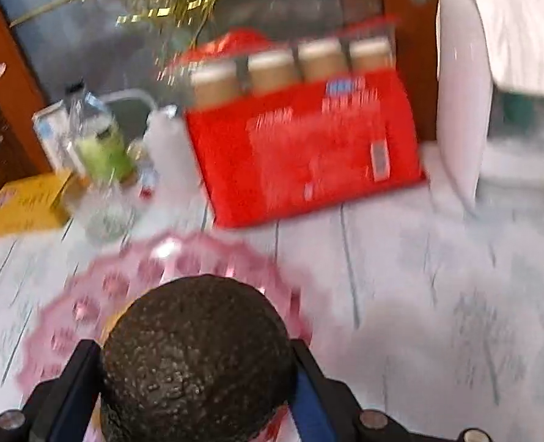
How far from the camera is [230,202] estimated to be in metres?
0.44

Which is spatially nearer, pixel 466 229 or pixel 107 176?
pixel 466 229

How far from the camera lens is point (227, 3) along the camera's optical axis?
0.48m

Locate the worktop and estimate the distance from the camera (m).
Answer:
(495,334), 0.326 m

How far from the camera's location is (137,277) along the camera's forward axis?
15.26 inches

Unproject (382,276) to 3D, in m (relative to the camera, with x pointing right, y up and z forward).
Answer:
(0.125, -0.058, 0.400)

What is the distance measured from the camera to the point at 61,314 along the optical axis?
13.34 inches

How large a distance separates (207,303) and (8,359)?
1.414 ft

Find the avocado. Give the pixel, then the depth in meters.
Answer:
[197, 372], 0.084 meters

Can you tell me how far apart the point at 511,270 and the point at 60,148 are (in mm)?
722

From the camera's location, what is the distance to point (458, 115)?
41.1 cm

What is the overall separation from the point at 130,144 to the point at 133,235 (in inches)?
6.50

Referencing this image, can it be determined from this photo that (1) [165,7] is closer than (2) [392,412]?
No

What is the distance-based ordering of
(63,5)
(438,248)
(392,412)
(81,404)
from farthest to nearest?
(63,5) > (438,248) > (392,412) > (81,404)

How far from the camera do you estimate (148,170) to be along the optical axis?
1.855 ft

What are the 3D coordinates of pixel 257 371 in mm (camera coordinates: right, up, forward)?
(-3, -39, 92)

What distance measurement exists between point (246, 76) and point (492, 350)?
394 mm

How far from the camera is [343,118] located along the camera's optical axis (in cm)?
42.1

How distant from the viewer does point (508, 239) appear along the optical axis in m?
0.41
